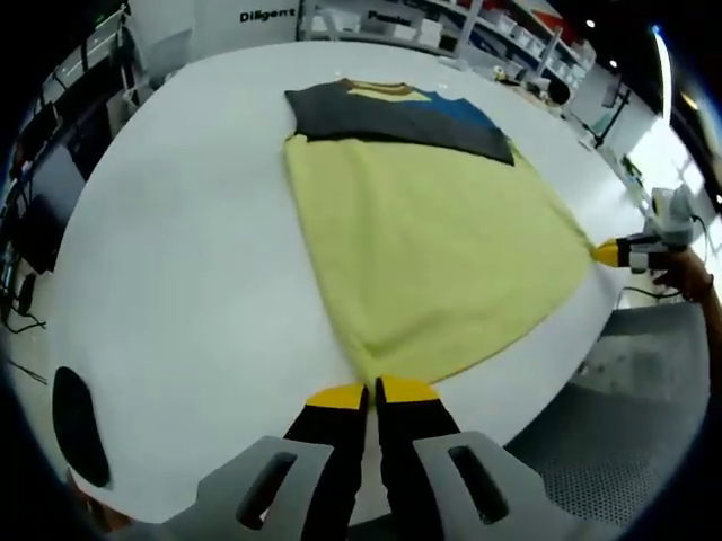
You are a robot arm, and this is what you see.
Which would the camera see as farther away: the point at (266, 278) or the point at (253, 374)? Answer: The point at (266, 278).
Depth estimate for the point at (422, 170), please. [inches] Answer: About 8.5 inches.
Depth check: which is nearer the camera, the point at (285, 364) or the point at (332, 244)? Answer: The point at (285, 364).
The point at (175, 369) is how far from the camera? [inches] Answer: About 4.0 inches.
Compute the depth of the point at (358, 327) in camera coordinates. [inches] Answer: About 5.3 inches.
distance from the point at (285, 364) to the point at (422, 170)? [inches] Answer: About 8.0 inches.
